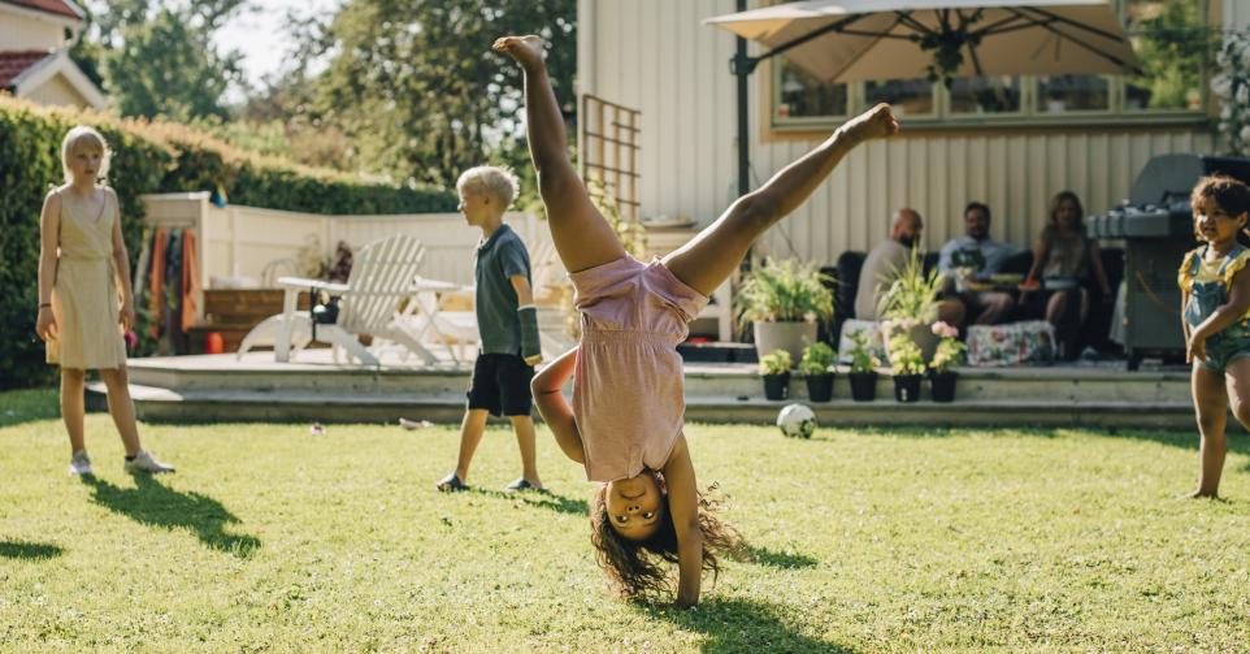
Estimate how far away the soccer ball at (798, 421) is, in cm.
717.2
